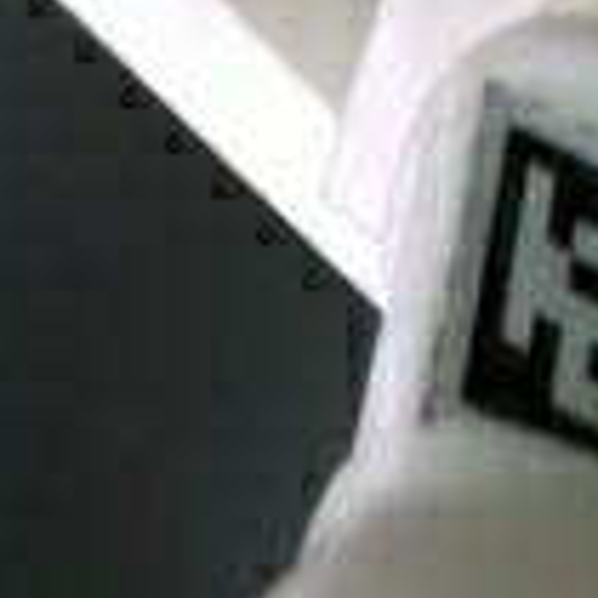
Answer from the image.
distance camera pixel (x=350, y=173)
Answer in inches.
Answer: 5.4 inches
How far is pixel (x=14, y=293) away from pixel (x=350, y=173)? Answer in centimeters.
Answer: 15.8 centimeters
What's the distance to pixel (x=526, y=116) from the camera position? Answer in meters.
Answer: 0.089 meters
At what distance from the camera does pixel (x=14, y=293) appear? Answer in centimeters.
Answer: 26.8 centimeters
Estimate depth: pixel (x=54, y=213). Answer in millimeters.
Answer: 249 millimeters
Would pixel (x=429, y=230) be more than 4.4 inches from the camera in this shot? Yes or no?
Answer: No
